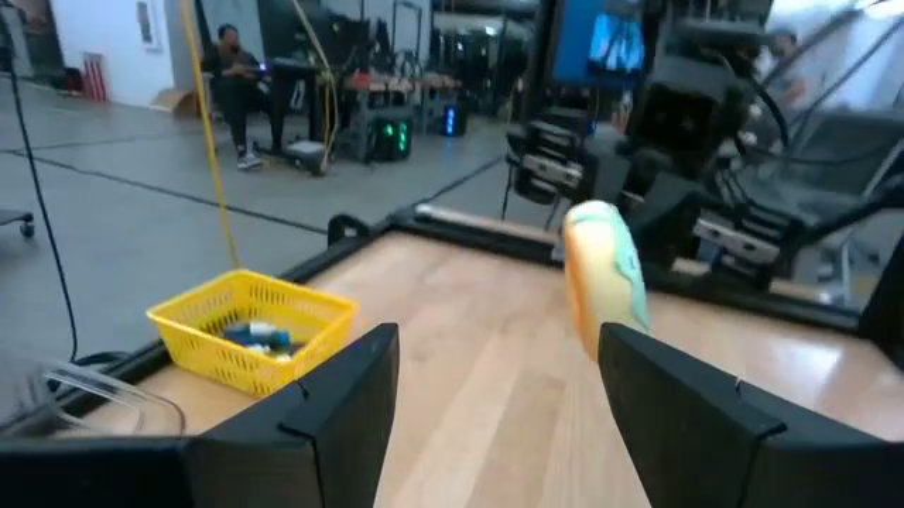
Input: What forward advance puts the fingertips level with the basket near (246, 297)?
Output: 34.8 centimeters
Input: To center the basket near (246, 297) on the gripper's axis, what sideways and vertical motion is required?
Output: 23.6 centimeters left and 14.9 centimeters down
